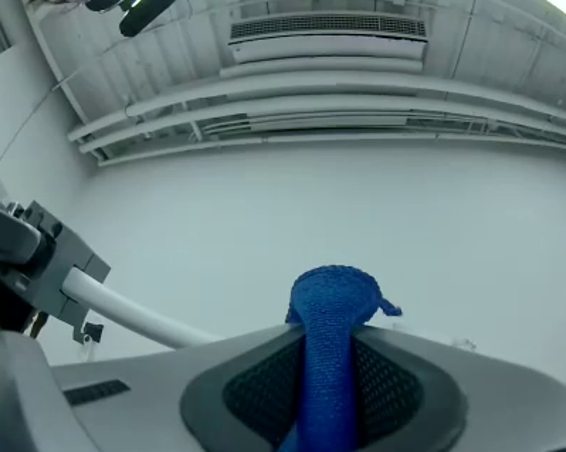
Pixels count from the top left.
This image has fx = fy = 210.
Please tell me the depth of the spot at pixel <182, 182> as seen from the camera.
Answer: 1.66 meters.
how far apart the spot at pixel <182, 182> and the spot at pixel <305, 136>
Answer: 1.02 meters.
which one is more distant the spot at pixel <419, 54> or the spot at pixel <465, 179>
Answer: The spot at pixel <465, 179>.
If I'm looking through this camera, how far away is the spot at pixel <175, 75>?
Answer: 1.59 meters.
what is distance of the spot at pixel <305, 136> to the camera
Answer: 1.54 meters.
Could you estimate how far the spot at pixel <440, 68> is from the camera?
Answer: 1.16 meters.
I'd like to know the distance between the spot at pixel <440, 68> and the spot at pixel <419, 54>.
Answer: 0.39 meters.
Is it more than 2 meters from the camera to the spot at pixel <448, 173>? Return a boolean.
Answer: False
